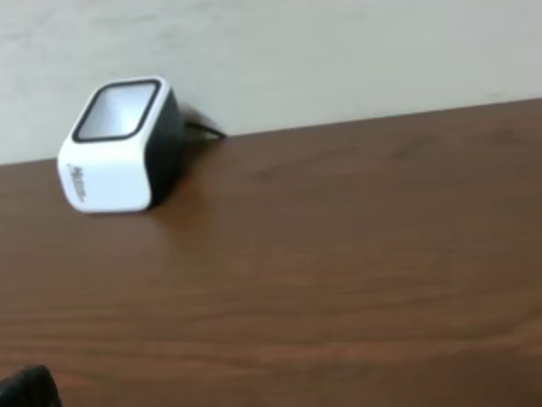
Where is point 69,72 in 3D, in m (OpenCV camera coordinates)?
(-0.206, -0.136, 0.620)

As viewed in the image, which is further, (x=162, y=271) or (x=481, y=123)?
(x=481, y=123)

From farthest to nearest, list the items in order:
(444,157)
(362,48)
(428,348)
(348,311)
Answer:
(362,48) → (444,157) → (348,311) → (428,348)

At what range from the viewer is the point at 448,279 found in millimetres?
360

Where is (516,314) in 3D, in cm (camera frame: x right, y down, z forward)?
(14.5, 6.6, 32.1)

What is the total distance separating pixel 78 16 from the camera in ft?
1.925

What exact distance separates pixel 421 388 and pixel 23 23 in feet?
1.718

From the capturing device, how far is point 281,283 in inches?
15.69

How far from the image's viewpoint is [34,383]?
3.58 inches

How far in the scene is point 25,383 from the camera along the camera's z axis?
9.0 centimetres

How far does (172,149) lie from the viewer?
57.1 cm

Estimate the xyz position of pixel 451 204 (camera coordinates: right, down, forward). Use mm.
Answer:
(142, 1, 432)

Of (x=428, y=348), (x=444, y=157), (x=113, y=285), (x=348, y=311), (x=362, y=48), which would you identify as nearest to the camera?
(x=428, y=348)

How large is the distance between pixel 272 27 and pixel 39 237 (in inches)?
11.48

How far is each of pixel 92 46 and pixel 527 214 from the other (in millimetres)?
451

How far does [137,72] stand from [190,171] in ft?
0.390

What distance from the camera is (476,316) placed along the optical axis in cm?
32.7

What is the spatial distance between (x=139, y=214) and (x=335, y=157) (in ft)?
0.617

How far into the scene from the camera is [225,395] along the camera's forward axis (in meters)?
0.323

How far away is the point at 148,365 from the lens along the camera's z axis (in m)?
0.358

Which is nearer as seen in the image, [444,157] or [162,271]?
[162,271]

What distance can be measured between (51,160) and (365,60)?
1.217 feet
